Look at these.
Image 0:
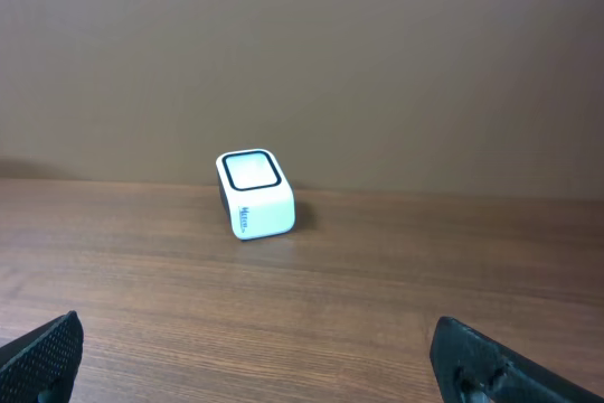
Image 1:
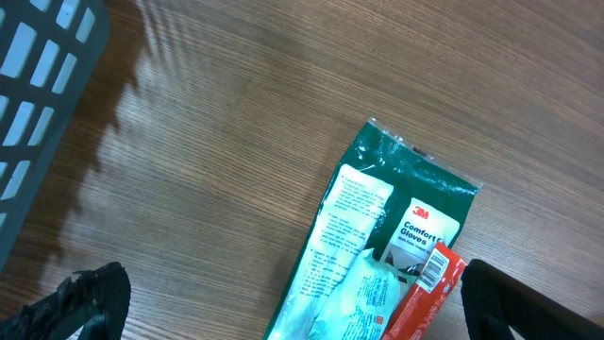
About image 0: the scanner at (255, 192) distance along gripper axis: 372 millimetres.
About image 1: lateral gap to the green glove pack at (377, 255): 67 millimetres to the right.
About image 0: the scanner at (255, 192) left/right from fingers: 5 millimetres to the left.
